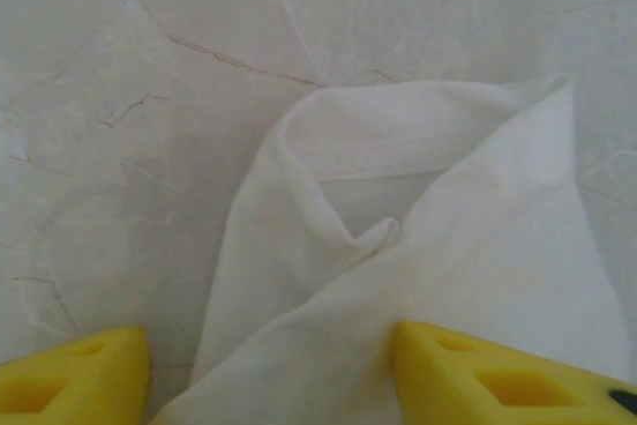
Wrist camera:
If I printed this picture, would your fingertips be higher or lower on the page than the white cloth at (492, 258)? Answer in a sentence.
In the picture, the fingertips appear lower than the white cloth at (492, 258).
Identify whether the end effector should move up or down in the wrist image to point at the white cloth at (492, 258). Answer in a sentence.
To point right at the white cloth at (492, 258), the image-frame shift for the gripper is up.
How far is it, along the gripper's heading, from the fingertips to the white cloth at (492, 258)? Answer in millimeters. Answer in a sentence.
Along the gripper's pointing direction, the white cloth at (492, 258) lies ahead of the fingertips by 16 mm.
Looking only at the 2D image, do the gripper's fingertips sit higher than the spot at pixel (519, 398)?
Yes.
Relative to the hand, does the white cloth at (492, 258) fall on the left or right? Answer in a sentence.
In the photo, the white cloth at (492, 258) is found to the right of the gripper.
